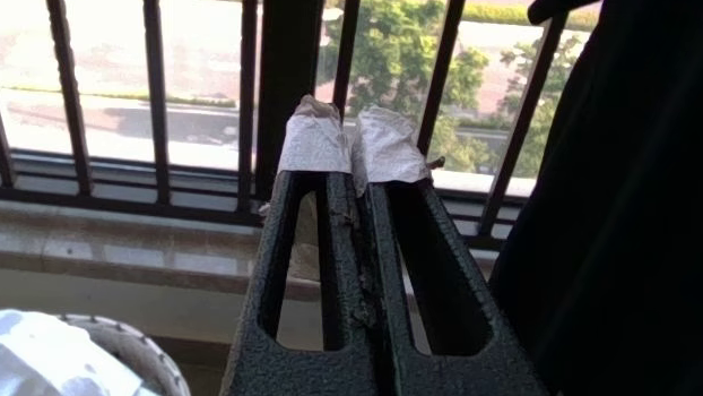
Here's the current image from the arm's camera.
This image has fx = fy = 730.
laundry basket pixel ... [163, 380]
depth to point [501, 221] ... 46 in.
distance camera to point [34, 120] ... 43 in.
